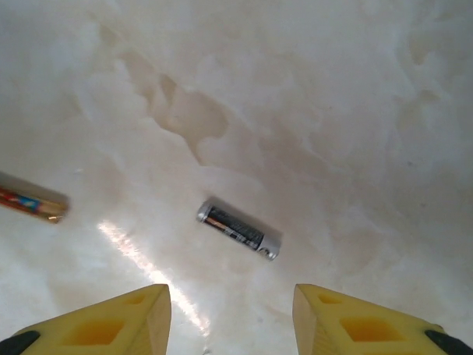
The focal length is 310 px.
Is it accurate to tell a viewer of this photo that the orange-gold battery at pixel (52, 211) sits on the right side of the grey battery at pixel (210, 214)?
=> no
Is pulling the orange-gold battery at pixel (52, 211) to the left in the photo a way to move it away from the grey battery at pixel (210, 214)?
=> yes
